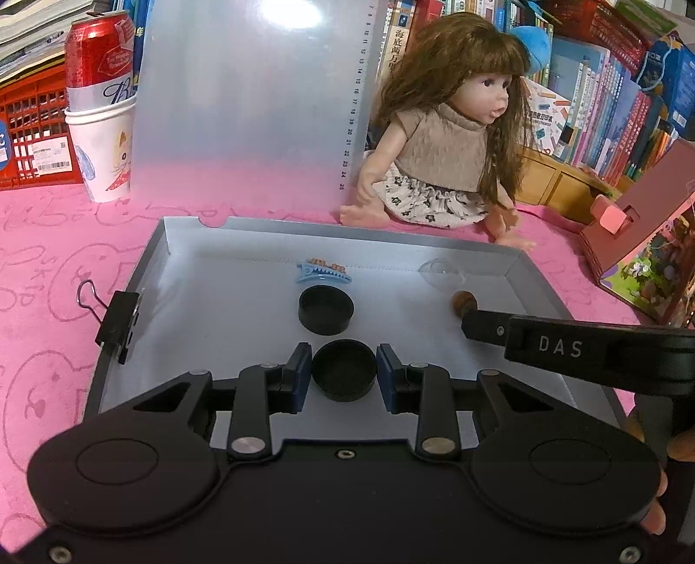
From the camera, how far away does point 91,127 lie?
19.4cm

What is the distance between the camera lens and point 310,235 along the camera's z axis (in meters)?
0.228

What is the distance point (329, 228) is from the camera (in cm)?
23.0

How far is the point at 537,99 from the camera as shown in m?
0.343

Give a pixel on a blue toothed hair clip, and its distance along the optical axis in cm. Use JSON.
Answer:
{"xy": [324, 273], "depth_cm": 22.0}

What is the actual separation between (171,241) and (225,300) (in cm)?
6.3

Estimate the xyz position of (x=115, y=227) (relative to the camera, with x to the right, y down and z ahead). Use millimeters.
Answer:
(-199, -39, 227)

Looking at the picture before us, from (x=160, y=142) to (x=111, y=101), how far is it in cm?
6.6

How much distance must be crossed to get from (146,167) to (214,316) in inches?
7.03

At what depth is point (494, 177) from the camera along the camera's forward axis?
310mm

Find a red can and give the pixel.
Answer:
(98, 65)

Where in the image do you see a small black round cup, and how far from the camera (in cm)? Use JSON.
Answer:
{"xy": [344, 370], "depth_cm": 15.6}

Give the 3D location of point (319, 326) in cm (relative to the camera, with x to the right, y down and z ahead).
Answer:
(-1.6, 3.1, 19.1)

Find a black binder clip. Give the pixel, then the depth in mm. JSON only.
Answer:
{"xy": [117, 321], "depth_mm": 130}

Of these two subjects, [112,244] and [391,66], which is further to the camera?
[391,66]

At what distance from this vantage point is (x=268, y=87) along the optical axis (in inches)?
9.97

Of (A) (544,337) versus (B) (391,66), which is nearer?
(A) (544,337)

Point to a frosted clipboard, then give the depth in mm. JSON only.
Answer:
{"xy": [248, 104], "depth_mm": 256}

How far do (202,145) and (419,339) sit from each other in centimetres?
24.8

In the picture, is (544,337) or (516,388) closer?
(516,388)

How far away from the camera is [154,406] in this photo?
7.1cm

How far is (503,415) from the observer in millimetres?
66

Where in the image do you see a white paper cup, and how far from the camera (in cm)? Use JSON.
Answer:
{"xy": [102, 152], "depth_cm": 21.7}
